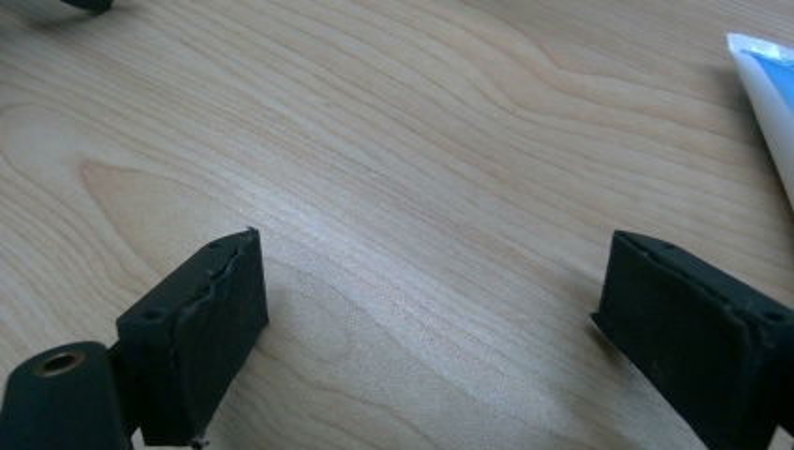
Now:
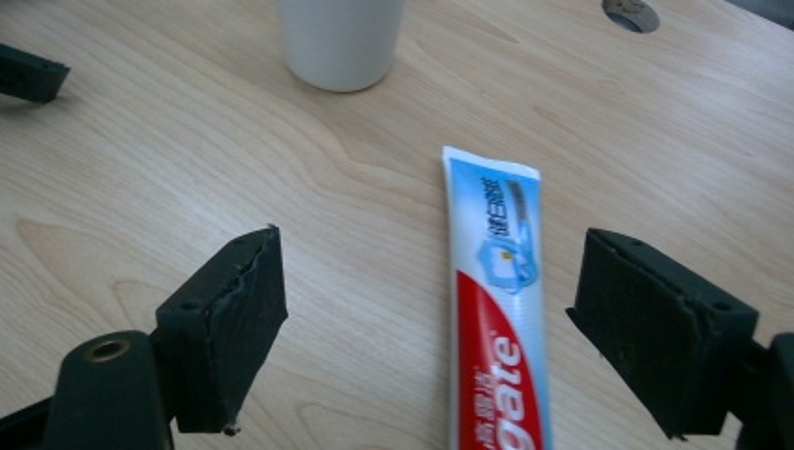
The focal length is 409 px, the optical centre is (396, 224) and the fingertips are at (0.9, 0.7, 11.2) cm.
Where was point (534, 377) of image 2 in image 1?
out of view
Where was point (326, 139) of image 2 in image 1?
[515, 42]
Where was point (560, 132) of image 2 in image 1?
out of view
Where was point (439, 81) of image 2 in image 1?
out of view
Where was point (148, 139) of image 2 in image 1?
[257, 52]
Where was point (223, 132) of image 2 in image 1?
[361, 38]
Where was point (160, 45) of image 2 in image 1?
out of view
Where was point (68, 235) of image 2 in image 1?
[148, 182]
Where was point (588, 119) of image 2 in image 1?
out of view
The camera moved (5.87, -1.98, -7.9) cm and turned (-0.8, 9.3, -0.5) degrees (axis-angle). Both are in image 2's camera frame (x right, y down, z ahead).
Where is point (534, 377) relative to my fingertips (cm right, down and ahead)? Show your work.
Same point in image 1: out of view, so can't triangulate
Estimated depth ≈ 15.6 cm
Right of the camera = (x - centre x) × depth / focal length = (534 - 396) × 15.6 / 409 = 5.3 cm
Down from the camera = (y - centre y) × depth / focal length = (377 - 224) × 15.6 / 409 = 5.8 cm
From the fingertips = (right, down, depth) - fingertips = (5.3, 5.8, 15.6) - (0.9, 0.7, 11.2) = (4.4, 5.1, 4.4) cm
If I closed now, would that point be between the fingertips? no
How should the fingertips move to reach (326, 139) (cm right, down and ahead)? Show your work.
Same point in image 1: (515, 42)
Lens distortion: small
Without the rotation = (515, 42) rotated by (0.8, -9.3, 0.5) degrees = (448, 42)
Parallax in x = 448 - 326 = 122 px
Pixels from centre = 448 - 396 = 52 px
Depth = (focal length × move right - pixels from centre × move ahead) / parallax = (409 × 5.87 - 52 × (-7.9)) / 122 = (2400.83 - (-410.8)) / 122 = 2811.63 / 122 = 23.0 cm
Right of the camera = (x - centre x) × depth / focal length = (326 - 396) × 23.0 / 409 = -3.9 cm
Down from the camera = (y - centre y) × depth / focal length = (139 - 224) × 23.0 / 409 = -4.8 cm
From the fingertips = (right, down, depth) - fingertips = (-3.9, -4.8, 23.0) - (0.9, 0.7, 11.2) = (-4.8, -5.5, 11.8) cm
If I closed now, would that point be between the fingertips? no
